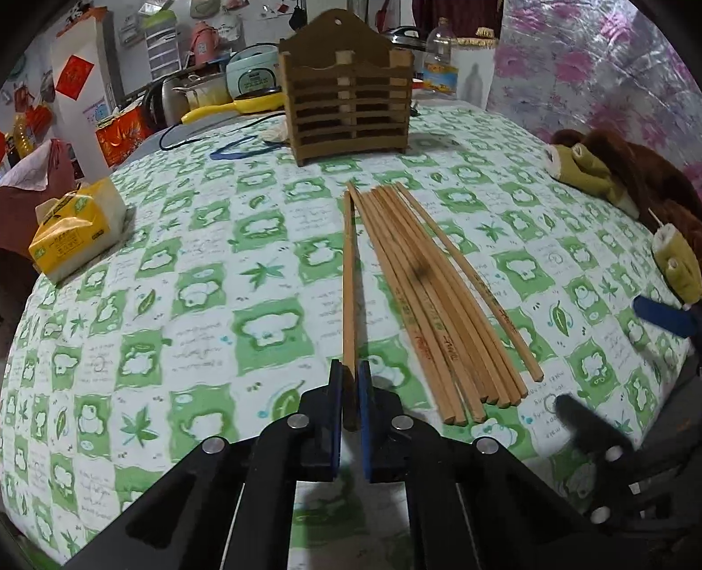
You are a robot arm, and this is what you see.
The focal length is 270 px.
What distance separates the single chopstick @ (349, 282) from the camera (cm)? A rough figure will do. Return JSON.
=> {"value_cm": 17}
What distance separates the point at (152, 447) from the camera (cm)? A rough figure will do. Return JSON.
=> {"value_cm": 10}
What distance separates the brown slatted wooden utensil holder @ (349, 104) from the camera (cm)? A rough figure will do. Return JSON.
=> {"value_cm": 26}
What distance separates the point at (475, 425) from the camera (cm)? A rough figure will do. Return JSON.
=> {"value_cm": 11}
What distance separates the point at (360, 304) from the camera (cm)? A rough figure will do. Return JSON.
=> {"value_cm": 16}
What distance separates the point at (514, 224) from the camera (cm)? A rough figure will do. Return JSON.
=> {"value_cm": 22}
